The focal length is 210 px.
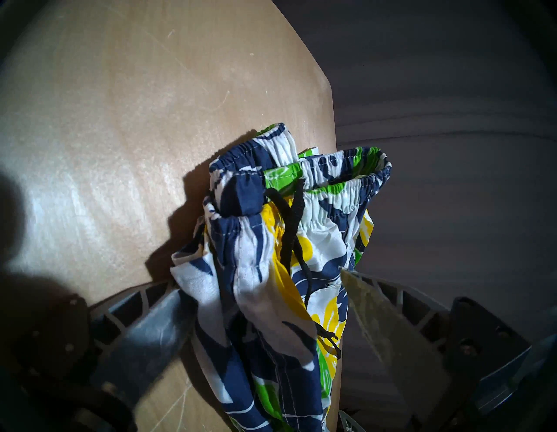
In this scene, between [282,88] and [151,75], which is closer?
[151,75]

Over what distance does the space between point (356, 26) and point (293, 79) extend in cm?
90.3

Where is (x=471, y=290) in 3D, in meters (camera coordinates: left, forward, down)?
(-0.885, 0.791, 0.342)

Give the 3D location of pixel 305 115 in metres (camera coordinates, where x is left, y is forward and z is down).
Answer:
(-0.043, 0.281, -0.134)

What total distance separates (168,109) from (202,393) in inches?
6.38

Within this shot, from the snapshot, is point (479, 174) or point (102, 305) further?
point (479, 174)

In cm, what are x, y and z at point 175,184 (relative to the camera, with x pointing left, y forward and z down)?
(4.9, 10.3, -1.5)

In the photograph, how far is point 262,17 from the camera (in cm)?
18.1

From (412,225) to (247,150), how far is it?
38.46 inches

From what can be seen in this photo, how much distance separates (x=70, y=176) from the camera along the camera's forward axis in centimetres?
6.2

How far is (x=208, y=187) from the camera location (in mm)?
123

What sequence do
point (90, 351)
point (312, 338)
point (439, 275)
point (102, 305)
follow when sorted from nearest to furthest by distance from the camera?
point (90, 351) < point (102, 305) < point (312, 338) < point (439, 275)

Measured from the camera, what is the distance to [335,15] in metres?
0.796

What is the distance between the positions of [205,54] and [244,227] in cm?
11.4

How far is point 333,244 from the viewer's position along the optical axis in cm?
14.9

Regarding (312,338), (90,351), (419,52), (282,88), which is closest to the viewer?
(90,351)

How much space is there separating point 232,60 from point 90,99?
11.0cm

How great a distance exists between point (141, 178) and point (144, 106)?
1.30 inches

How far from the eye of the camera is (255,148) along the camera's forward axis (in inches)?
4.74

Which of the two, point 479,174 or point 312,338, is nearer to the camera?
point 312,338

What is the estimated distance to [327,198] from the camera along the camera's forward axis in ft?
0.445

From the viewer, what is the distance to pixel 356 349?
1.060 m

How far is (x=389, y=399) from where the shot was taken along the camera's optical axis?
3.362 ft
